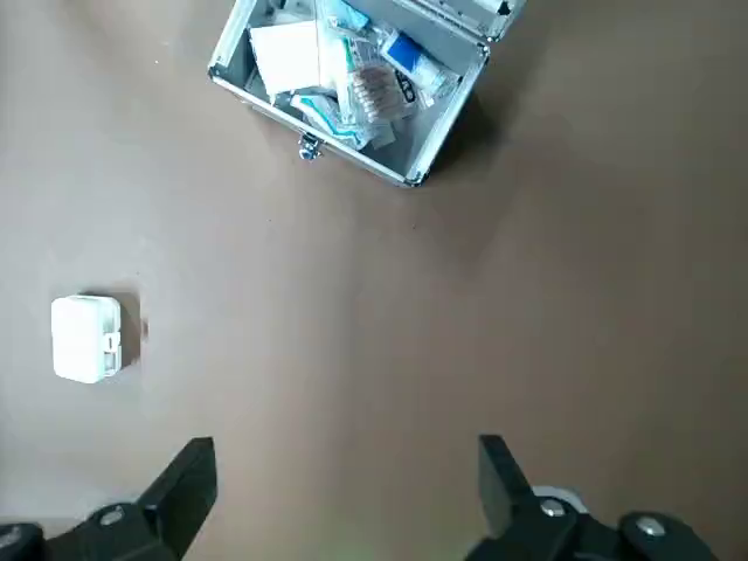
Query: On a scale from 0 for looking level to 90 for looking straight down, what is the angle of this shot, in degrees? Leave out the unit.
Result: 81
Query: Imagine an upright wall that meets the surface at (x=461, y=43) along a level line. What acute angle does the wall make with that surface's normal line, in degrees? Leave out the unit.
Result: 89
